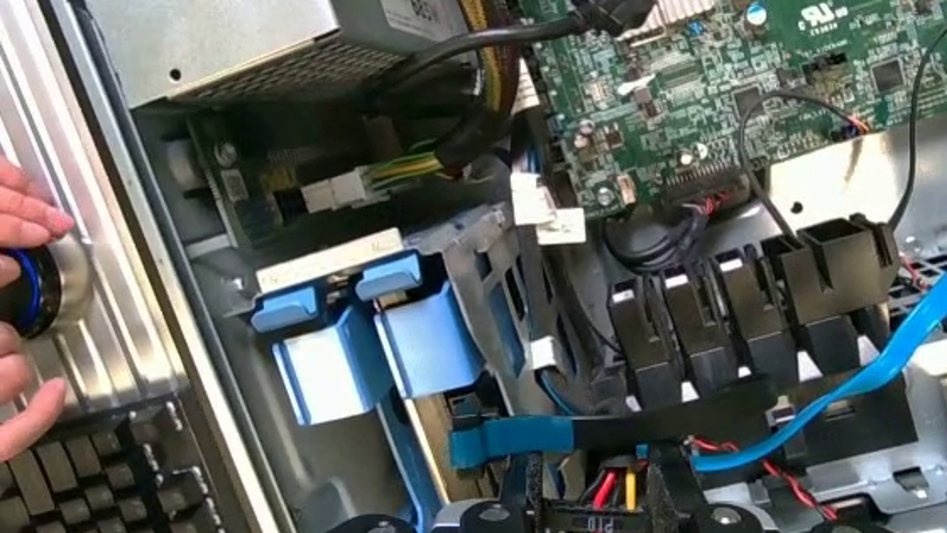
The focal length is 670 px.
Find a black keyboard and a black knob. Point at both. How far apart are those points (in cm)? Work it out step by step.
Black keyboard: at (110, 508), depth: about 35.5 cm
Black knob: at (31, 296), depth: about 34.7 cm
Difference across the image: about 12.1 cm
Depth difference = 35.5 - 34.7 = 0.8 cm
Total distance = sqrt(difference across the image^2 + depth difference^2) = sqrt(12.1^2 + 0.8^2) = 12.1 cm
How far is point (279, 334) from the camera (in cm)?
18.9
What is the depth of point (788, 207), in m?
0.312
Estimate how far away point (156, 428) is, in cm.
34.9
